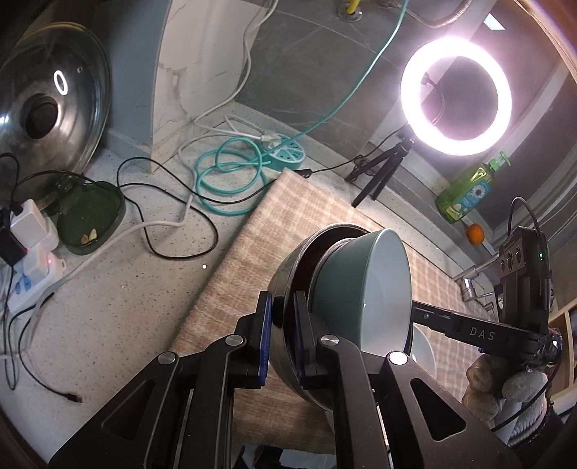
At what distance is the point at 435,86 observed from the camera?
0.930 ft

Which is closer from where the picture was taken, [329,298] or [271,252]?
[329,298]

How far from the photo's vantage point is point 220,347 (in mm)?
72

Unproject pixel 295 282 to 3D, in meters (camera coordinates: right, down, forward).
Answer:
(0.006, 0.024, 0.124)

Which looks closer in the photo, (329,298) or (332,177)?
(329,298)

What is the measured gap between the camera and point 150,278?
0.254 m

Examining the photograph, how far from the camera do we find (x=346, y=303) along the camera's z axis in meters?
0.098

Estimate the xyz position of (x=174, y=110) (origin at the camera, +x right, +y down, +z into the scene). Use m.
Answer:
(-0.195, -0.228, 0.307)

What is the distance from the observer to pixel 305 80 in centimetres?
41.4

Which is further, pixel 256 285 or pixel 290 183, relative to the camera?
pixel 290 183

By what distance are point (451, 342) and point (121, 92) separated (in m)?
0.827

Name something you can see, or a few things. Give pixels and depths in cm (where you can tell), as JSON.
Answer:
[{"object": "steel bowl", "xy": [289, 361], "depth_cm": 10.7}, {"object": "coiled teal cable", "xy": [231, 169]}, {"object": "tabletop", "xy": [119, 299], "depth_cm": 21.9}]

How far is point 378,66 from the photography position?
0.331 meters

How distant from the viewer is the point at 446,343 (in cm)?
34.8

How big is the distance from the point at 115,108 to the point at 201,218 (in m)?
0.280

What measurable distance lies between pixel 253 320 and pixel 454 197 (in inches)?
25.32

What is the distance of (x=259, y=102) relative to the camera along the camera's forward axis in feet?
1.593

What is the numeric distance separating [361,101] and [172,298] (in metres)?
0.525
